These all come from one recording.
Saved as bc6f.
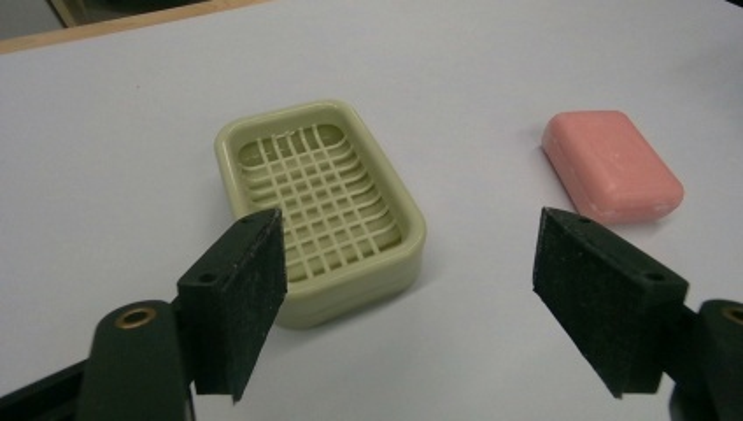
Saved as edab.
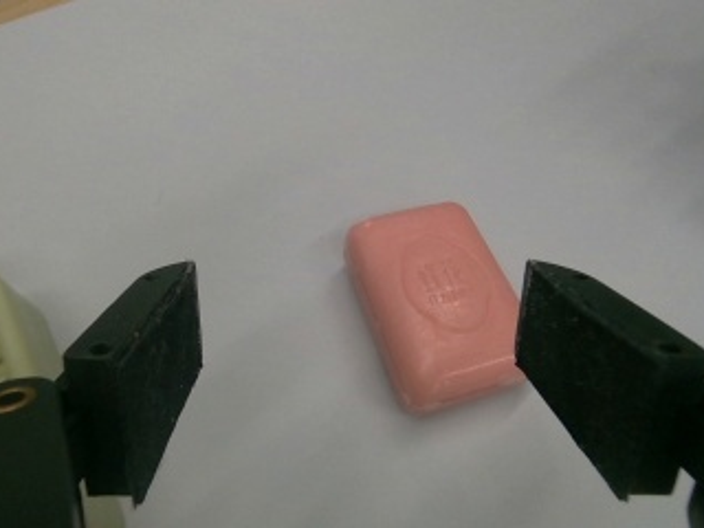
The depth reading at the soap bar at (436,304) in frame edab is 17.1 cm.
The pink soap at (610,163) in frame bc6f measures 8.4 cm across.
